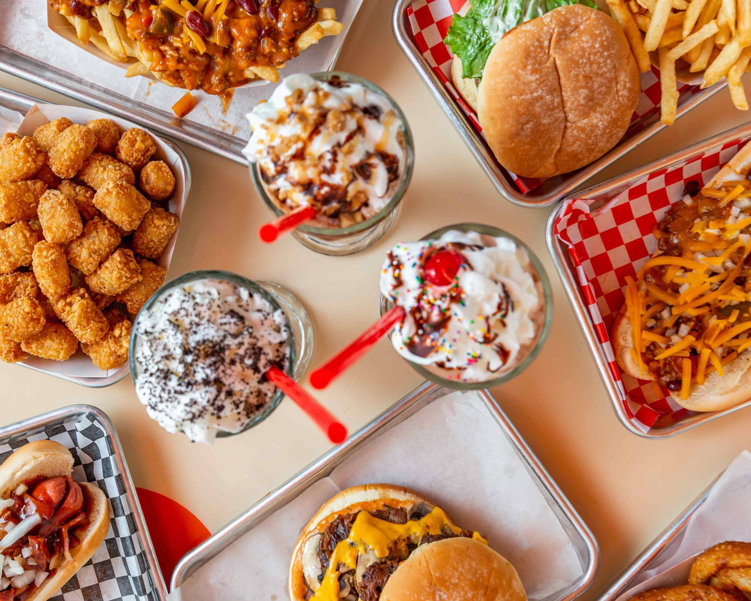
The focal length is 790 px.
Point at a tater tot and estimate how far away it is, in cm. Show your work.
Pixel: (111, 342)
Edges: (100, 369), (123, 315)
Apparent size = sqrt((123 - 100)^2 + (369 - 315)^2) = 59 px
True size ≈ 3.8 cm
Depth = focal length * true size / apparent size = 790 * 3.8 / 59 = 50.9 cm
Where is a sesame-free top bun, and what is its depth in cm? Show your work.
Pixel: (557, 91)
Edges: (504, 167), (611, 18)
Apparent size = sqrt((611 - 504)^2 + (167 - 18)^2) = 183 px
True size ≈ 10.7 cm
Depth = focal length * true size / apparent size = 790 * 10.7 / 183 = 46.2 cm
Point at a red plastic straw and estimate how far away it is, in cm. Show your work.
Pixel: (355, 348)
Edges: (311, 385), (403, 309)
Apparent size = sqrt((403 - 311)^2 + (385 - 309)^2) = 119 px
True size ≈ 6.0 cm
Depth = focal length * true size / apparent size = 790 * 6.0 / 119 = 39.8 cm
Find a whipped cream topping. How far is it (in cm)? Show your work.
Pixel: (465, 306)
Edges: (381, 279), (538, 330)
Apparent size = sqrt((538 - 381)^2 + (330 - 279)^2) = 165 px
True size ≈ 8.7 cm
Depth = focal length * true size / apparent size = 790 * 8.7 / 165 = 41.7 cm
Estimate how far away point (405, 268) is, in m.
0.417
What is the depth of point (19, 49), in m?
0.538
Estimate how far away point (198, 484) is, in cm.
55.4
